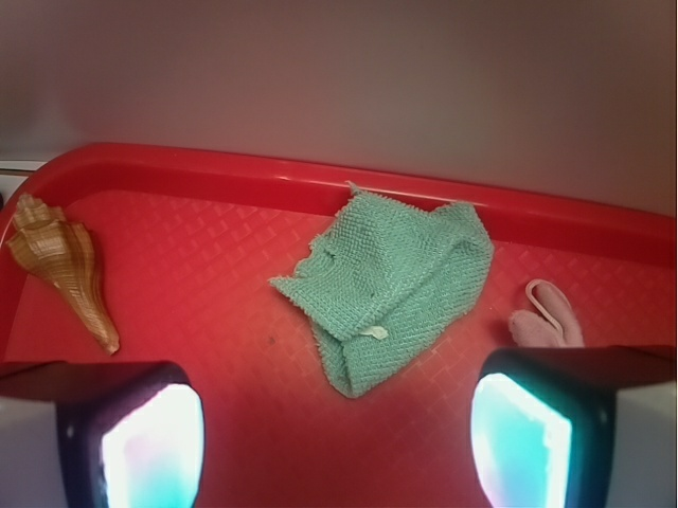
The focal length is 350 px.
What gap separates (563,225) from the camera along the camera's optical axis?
15.8cm

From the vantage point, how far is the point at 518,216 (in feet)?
0.52

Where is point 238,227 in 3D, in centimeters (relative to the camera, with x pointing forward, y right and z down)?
(17.1, -4.1, -1.6)

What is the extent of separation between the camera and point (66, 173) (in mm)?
171

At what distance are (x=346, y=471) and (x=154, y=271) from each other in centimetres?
12.5

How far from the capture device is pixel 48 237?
0.15 m

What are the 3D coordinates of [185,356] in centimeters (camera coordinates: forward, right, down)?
(15.5, -6.1, 4.3)

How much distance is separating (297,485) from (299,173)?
137 millimetres

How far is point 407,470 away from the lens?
13.9 cm

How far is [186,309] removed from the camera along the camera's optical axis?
160 millimetres

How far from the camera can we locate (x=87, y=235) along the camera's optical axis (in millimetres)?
161

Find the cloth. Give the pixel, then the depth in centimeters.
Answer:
[386,291], 14.0 centimeters

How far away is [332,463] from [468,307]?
87 millimetres

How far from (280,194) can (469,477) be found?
0.15 m

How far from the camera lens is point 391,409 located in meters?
0.15
